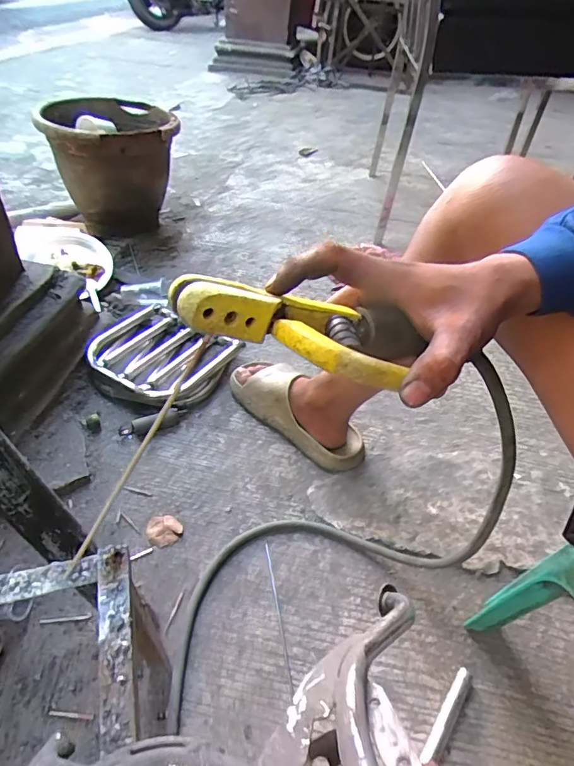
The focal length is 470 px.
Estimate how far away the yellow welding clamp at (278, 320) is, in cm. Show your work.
Edge pixels: (168, 296), (407, 369)
Actual size ≈ 15.1 cm
Size in the image = √((407 - 168)² + (369 - 296)²) = 250 px
Depth = focal length × actual size / size in the image = 470 × 15.1 / 250 = 28.4 cm
